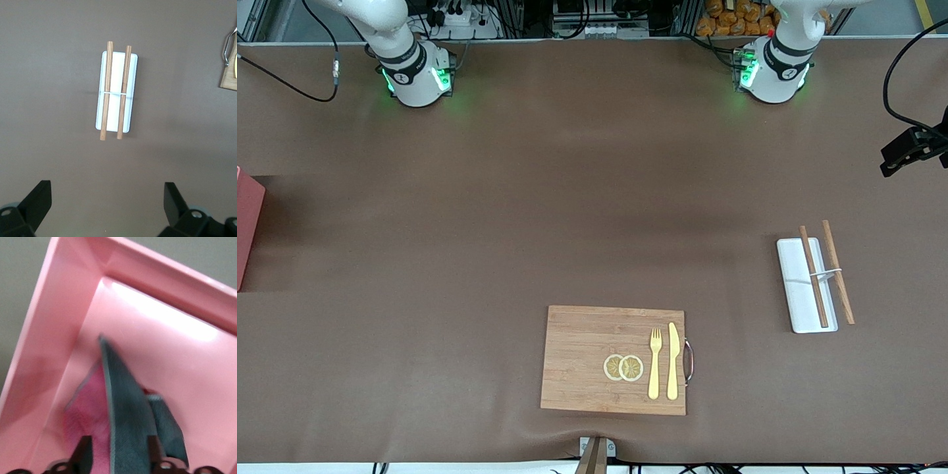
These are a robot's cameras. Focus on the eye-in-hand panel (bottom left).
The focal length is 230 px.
Distance from the claw tips to the cloth near [127, 409] is estimated at 2.1 inches.
Distance from the claw tips to the bin near [34, 375] is estimated at 3.4 inches.
